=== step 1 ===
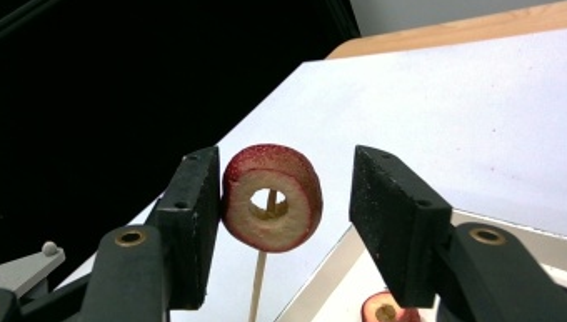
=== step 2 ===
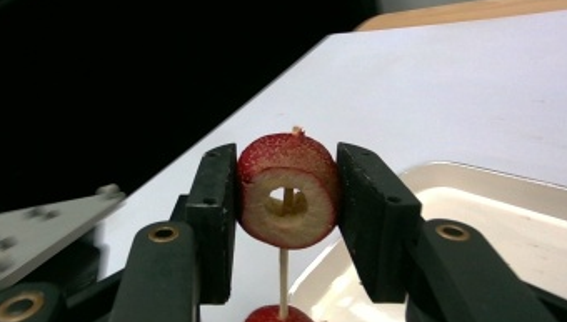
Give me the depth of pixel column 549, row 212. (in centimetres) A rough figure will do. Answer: 20cm.
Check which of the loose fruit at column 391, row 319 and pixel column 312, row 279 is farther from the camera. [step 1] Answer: Pixel column 312, row 279.
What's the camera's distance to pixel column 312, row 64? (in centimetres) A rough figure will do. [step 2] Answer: 55cm.
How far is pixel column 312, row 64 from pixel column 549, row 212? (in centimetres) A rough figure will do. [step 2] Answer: 40cm.
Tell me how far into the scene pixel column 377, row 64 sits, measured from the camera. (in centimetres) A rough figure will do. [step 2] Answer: 44cm.
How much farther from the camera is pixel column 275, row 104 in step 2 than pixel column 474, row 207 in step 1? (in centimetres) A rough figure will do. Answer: 26cm.
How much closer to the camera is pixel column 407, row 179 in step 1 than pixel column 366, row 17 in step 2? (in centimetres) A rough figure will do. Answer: 132cm.
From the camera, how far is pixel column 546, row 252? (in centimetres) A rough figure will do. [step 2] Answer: 19cm.
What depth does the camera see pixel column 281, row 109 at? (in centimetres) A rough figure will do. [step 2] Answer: 48cm.
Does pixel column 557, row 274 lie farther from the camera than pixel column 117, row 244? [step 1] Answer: Yes.
